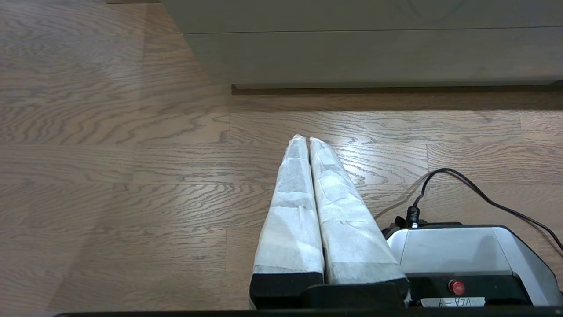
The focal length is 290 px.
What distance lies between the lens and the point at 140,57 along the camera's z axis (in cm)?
96.7

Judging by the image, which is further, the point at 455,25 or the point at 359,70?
the point at 359,70

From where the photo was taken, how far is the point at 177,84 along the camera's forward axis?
94.8 cm

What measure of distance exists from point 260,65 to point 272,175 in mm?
323

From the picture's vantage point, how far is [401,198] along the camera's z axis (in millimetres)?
875

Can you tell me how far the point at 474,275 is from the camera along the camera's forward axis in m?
0.603

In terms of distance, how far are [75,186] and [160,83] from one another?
16.49 inches

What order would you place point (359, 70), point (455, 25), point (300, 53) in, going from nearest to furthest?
point (455, 25)
point (300, 53)
point (359, 70)

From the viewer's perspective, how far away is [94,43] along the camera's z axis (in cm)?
97.9

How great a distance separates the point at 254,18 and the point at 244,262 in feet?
2.145

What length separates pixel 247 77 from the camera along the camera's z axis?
2.655ft

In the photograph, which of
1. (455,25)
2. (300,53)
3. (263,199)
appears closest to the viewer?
(455,25)

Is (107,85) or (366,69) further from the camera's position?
(107,85)

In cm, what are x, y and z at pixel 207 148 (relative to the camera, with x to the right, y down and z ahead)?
(-23.3, -4.6, 91.2)

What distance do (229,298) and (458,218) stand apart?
0.720m

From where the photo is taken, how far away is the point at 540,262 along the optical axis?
1.970 ft

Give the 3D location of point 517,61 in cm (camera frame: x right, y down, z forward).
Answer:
(59.3, -25.5, 71.2)

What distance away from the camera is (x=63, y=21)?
0.994 m

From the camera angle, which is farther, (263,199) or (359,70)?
(263,199)

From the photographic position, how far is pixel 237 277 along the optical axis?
850mm

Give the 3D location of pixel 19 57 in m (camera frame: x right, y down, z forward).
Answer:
(-0.891, -0.362, 0.976)

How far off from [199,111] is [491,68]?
84.5cm

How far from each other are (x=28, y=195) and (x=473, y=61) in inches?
52.64
